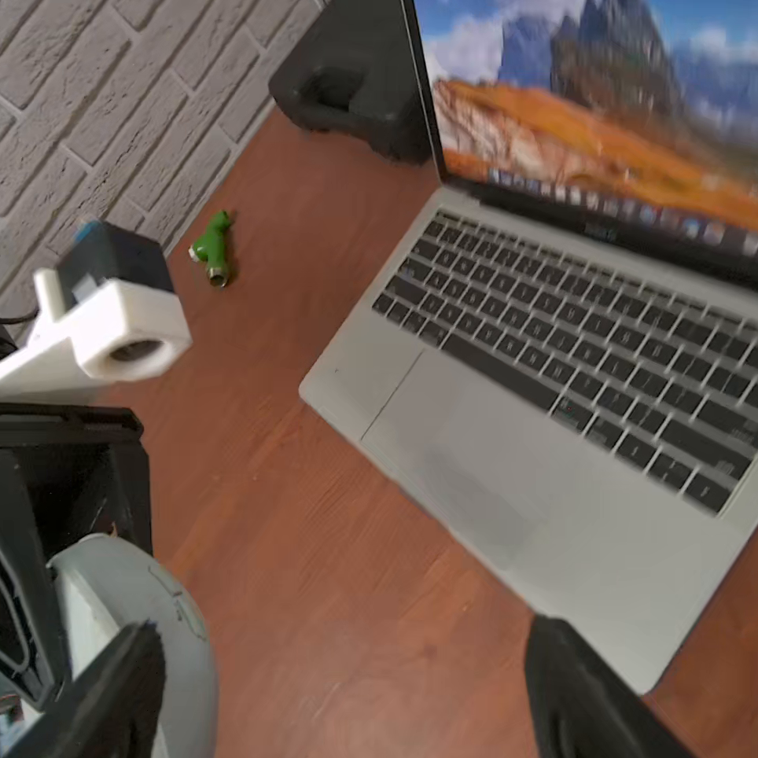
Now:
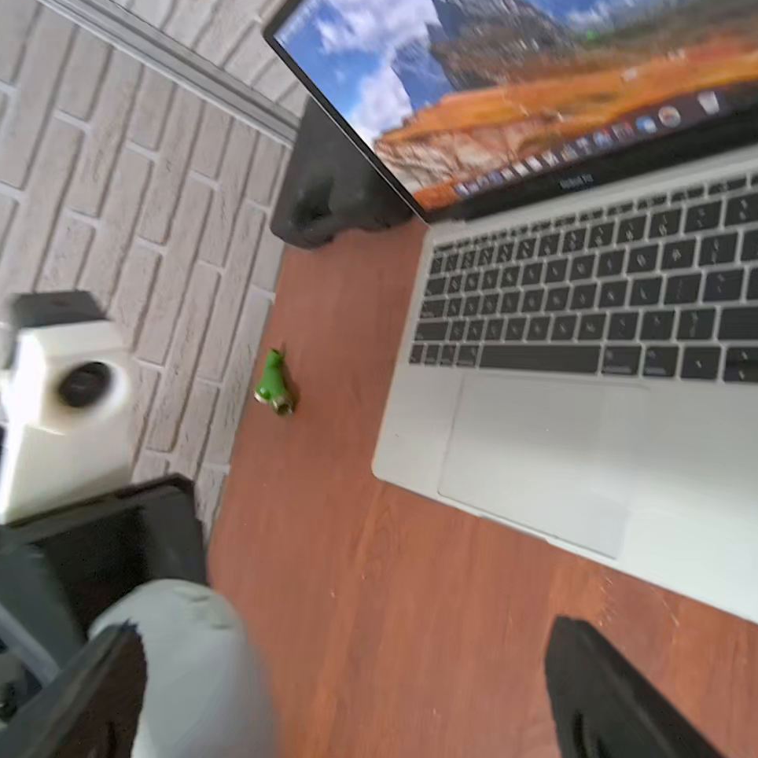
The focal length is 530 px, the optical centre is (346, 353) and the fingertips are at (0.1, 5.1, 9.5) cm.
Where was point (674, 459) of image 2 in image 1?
[581, 514]
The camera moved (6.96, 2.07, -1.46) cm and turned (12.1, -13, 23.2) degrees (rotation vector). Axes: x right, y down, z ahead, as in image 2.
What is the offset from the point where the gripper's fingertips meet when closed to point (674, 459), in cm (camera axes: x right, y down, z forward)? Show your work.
In image 1: (581, 514)
Lens distortion: small
Corrected for the turn = (581, 514) rotated by (-12.1, 13, -23.2) degrees = (854, 517)
Shift in x = 854 - 674 = 180 px
Pixels from centre = 854 - 346 = 508 px
Depth = (focal length × move right - pixels from centre × move ahead) / shift = (530 × 6.96 - 508 × (-1.46)) / 180 = (3688.8 - (-741.68)) / 180 = 4430.48 / 180 = 24.6 cm
Right of the camera ≈ 15.3 cm
Down from the camera ≈ 4.6 cm
From the fingertips = (right, down, depth) - fingertips = (15.3, 4.6, 24.6) - (0.1, 5.1, 9.5) = (15.2, -0.5, 15.1) cm
Is that point where the fingertips would close? no
